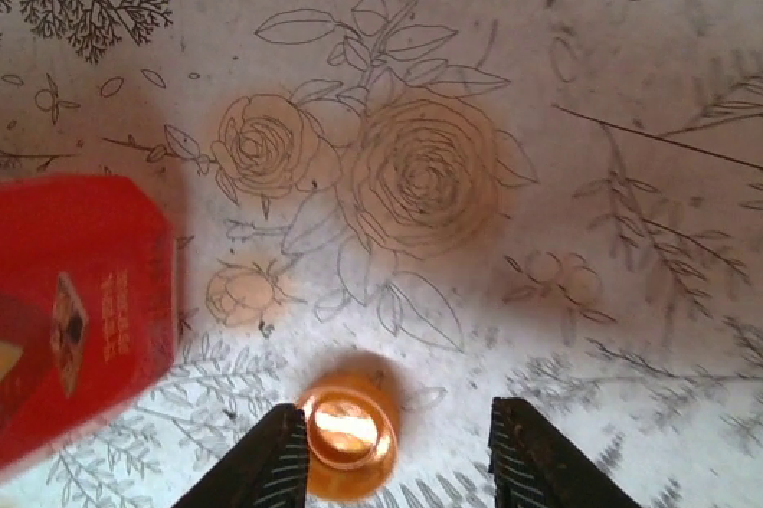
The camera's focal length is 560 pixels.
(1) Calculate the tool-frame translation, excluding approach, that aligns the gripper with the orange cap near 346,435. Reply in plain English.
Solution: The alignment correction needed for the orange cap near 346,435 in the gripper frame is 1.3 centimeters left and 4.0 centimeters down.
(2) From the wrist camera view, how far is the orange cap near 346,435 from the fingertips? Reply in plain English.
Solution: Measured at the fingertips, my distance to the orange cap near 346,435 is 5.6 centimeters.
